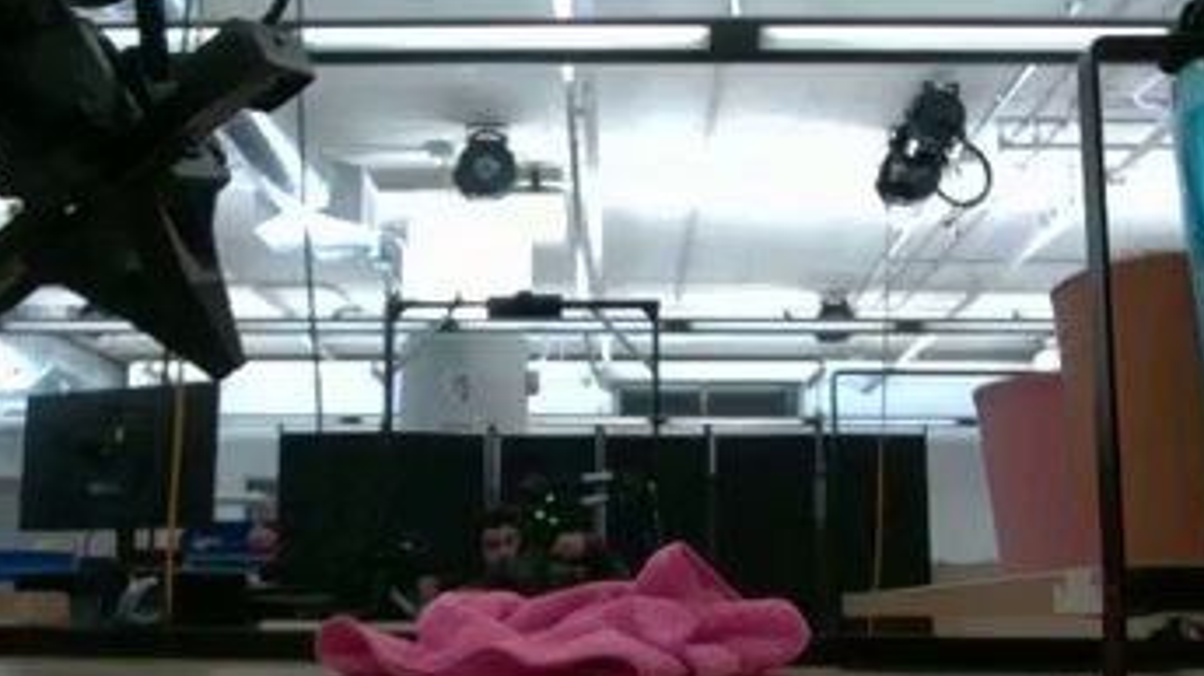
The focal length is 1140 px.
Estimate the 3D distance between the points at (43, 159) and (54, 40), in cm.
4.3
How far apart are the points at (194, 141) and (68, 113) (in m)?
0.04
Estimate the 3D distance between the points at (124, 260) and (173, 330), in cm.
3.4
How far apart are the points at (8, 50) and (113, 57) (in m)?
0.05
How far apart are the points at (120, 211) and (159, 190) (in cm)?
1.7
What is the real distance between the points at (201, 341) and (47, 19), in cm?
12.5
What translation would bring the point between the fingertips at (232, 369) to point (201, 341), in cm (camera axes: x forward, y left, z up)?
-0.4, 1.1, 1.1
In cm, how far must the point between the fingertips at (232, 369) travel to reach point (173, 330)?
2.7
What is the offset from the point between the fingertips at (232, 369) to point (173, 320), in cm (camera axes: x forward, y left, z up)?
-1.1, 2.0, 1.8
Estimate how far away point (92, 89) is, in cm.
41.8
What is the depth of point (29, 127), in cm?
41.0
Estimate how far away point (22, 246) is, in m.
0.43
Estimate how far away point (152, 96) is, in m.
0.45
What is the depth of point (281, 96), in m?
0.45
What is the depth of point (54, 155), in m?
0.41
